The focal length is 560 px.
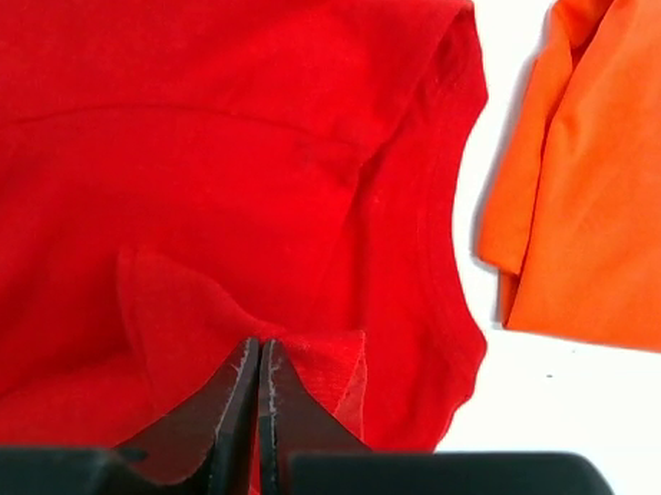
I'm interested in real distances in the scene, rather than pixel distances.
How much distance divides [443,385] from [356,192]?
114 millimetres

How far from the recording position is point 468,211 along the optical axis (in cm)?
32.7

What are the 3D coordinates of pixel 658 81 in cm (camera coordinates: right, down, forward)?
(18.7, -9.4, 34.3)

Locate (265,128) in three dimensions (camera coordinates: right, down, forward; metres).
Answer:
(-0.033, -0.060, 0.288)

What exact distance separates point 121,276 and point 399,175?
15.4cm

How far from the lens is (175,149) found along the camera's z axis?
274 mm

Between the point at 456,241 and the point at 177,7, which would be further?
the point at 456,241

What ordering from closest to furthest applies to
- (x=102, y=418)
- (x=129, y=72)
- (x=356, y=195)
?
(x=102, y=418) → (x=129, y=72) → (x=356, y=195)

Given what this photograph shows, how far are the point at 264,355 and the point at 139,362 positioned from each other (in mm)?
134

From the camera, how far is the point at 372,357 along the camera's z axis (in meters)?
0.298

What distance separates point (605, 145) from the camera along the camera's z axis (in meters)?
0.330

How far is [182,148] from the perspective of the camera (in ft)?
0.902

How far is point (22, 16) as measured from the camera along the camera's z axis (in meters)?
0.256

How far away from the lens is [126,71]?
268 millimetres

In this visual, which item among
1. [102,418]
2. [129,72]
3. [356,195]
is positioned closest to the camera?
[102,418]

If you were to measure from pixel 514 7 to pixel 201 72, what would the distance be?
188 mm

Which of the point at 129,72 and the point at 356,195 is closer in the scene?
the point at 129,72

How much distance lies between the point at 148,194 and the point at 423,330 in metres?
0.161

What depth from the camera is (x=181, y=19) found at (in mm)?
278

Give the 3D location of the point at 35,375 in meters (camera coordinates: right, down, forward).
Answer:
(-0.137, 0.059, 0.245)

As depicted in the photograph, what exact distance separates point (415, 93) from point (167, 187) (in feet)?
0.469

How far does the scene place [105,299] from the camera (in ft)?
0.843
